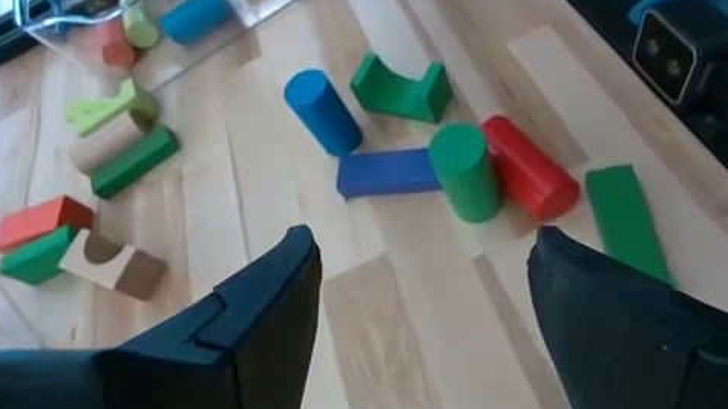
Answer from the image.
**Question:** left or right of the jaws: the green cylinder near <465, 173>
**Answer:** right

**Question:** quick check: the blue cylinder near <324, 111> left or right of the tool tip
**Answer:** left

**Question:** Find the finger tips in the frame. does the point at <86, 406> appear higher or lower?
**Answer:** lower

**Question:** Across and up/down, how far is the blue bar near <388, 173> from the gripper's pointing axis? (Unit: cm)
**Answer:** left: 0.4 centimetres / down: 5.4 centimetres

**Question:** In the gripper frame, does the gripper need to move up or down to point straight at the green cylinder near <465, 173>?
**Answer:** down

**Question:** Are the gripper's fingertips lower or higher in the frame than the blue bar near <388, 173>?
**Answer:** lower

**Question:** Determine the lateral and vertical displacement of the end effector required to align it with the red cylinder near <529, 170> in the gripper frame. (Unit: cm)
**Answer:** right: 7.0 centimetres / down: 3.6 centimetres

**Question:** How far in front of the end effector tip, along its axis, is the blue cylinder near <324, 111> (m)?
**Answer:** 0.204 metres

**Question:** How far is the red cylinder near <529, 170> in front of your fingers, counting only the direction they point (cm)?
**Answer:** 15.1 centimetres

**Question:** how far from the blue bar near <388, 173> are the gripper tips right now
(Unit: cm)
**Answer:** 19.9 centimetres

